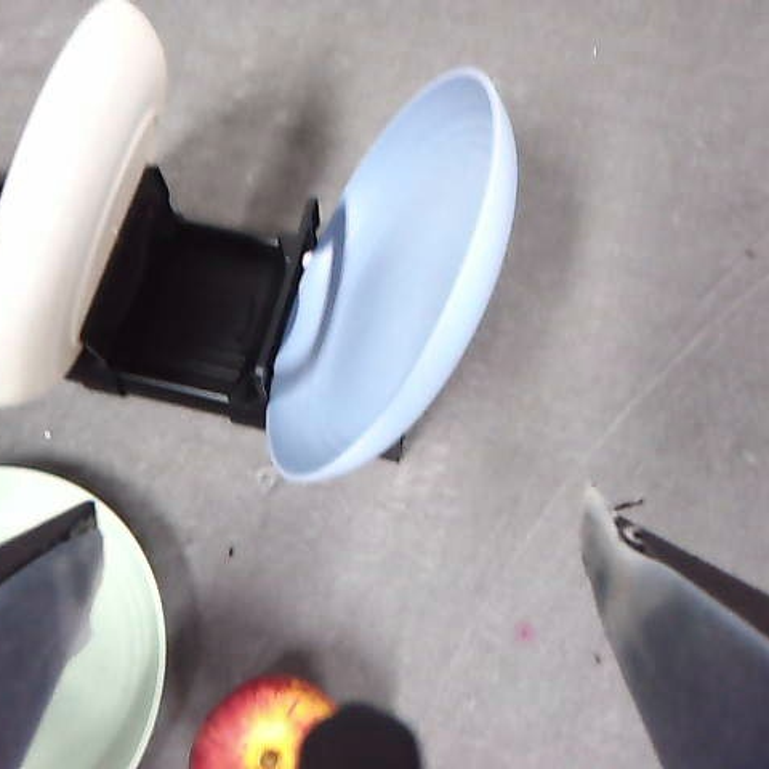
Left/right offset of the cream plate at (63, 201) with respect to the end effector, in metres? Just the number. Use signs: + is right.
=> -0.103
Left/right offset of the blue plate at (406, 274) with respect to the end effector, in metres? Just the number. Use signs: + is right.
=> 0.029
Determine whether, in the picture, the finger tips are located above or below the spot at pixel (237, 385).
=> Below.
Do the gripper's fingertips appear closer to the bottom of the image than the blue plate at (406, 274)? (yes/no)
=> Yes.
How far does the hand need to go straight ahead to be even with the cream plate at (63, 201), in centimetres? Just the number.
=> 15.5
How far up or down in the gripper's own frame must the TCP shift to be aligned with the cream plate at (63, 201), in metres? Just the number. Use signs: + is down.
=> -0.038
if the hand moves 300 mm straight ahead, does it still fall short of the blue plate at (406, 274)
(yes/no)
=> No.
